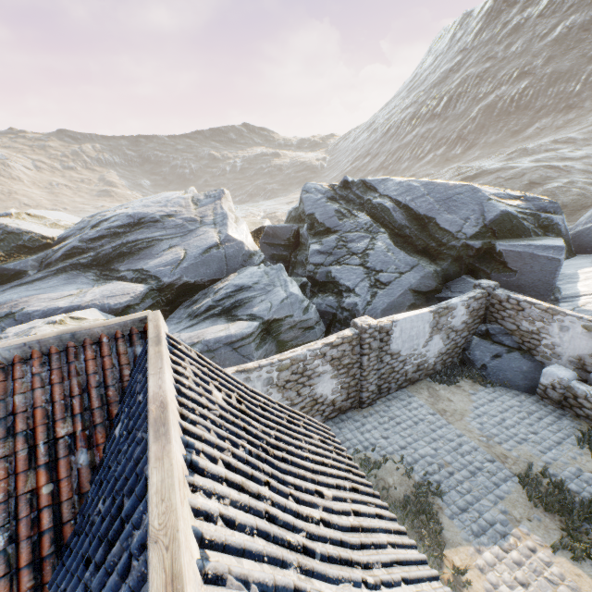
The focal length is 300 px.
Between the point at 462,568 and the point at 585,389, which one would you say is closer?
the point at 462,568

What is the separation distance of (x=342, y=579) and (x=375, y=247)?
13724 mm

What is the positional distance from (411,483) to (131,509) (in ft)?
25.9

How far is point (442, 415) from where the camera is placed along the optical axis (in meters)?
9.88

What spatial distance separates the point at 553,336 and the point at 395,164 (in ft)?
257

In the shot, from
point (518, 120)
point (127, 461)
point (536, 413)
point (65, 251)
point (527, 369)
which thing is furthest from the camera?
point (518, 120)

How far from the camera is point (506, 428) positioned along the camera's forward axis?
923cm

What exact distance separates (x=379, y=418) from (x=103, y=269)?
16.8 m

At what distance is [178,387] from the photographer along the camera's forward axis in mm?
3047

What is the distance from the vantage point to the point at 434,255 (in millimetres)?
14797

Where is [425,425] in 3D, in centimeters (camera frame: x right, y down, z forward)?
(419, 419, 954)

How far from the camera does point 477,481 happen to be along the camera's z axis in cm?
777

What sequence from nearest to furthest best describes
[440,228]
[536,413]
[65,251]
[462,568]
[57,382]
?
[57,382]
[462,568]
[536,413]
[440,228]
[65,251]

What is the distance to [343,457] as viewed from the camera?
5.14 meters

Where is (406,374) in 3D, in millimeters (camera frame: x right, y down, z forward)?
(4119, 2913, 11031)

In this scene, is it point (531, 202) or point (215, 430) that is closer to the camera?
point (215, 430)

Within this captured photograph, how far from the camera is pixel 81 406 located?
3.62 metres

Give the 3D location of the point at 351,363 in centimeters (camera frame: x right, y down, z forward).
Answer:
(182, 221, 962)

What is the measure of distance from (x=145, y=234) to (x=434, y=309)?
16.4m

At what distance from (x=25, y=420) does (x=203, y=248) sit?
13333 mm

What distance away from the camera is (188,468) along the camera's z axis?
2215 mm

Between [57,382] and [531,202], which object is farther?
[531,202]

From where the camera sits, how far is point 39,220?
22859mm
